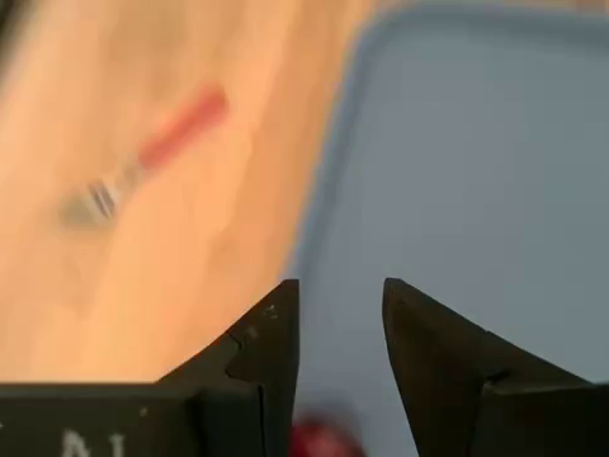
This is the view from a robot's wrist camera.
I want to know how far the spot at (282, 39) is from the camera. 39.3 cm.
how far away is the spot at (291, 168) from the camera in this shot 36.2 cm.
What's the z-distance of the spot at (178, 159) from the camera? 38.2 cm.
Camera-to-spot at (562, 234) range? 31.3 cm.
If I'm looking through this camera, how far away is the spot at (566, 128)? 33.0 cm.
From where this photo was taken, how far away is the spot at (88, 235)? 37.8 cm.
Say the depth of the spot at (121, 274). 36.4 cm.
